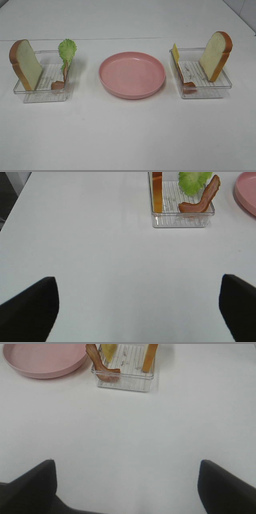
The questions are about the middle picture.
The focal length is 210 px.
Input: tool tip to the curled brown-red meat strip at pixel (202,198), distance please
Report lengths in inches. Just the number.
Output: 16.7
